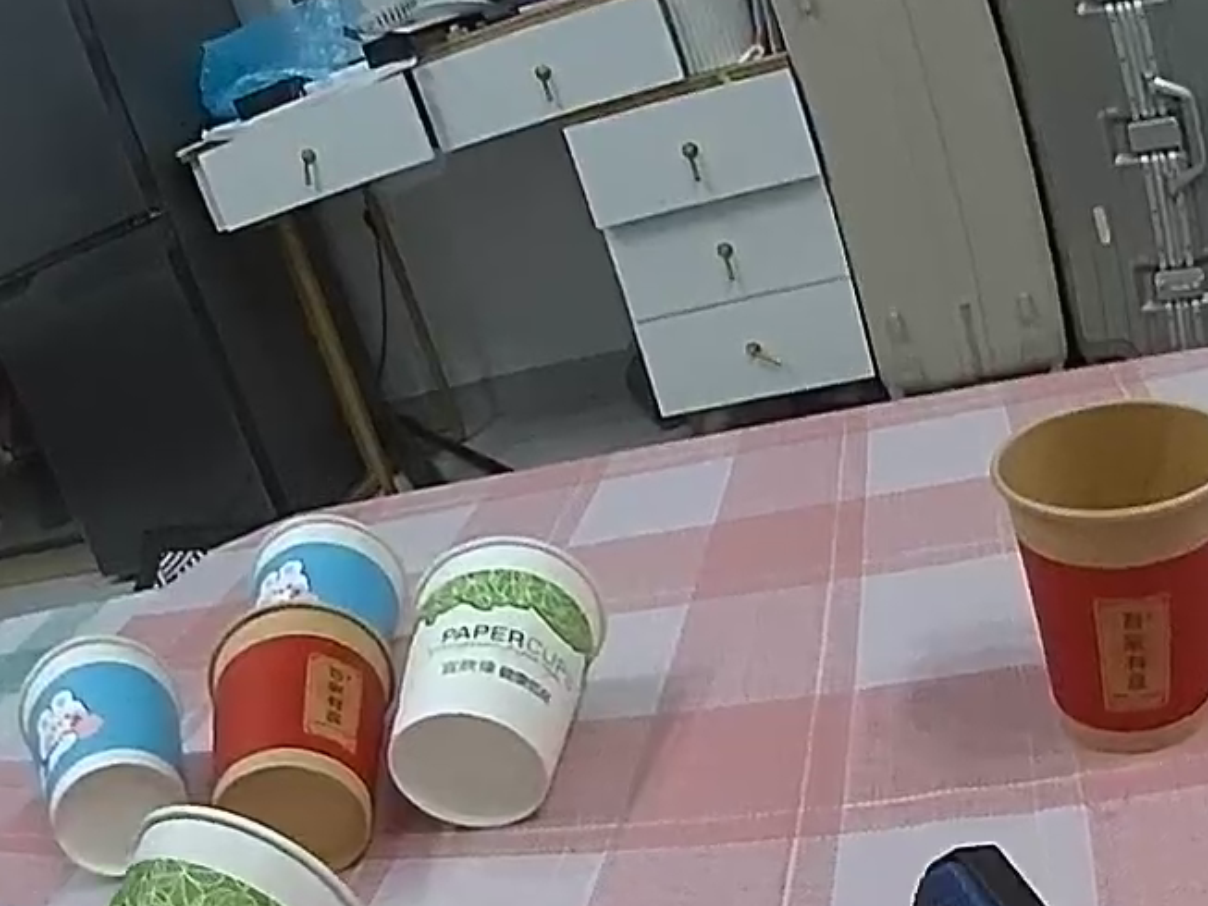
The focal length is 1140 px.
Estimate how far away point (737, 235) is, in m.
1.602
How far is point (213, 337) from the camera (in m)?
1.993
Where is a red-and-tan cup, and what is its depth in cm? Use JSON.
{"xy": [1136, 596], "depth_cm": 26.1}
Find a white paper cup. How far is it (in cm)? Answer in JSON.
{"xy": [509, 622], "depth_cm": 38.6}
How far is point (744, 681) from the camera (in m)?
0.405
